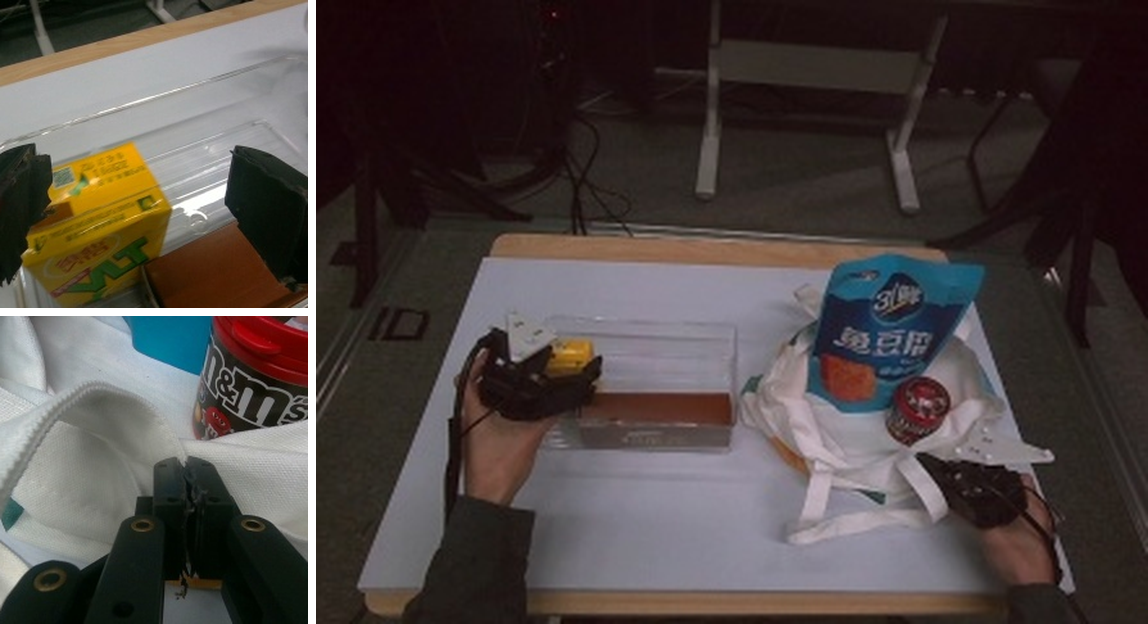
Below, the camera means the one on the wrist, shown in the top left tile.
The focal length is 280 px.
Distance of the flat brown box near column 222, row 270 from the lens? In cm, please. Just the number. 15.5
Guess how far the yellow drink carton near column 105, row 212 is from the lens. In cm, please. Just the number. 11.2
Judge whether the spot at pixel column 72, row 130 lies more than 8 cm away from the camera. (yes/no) Yes.
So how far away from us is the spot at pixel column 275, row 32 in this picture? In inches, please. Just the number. 17.1
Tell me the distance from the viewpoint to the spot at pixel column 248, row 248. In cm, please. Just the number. 16.4
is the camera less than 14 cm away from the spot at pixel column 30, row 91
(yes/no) No.
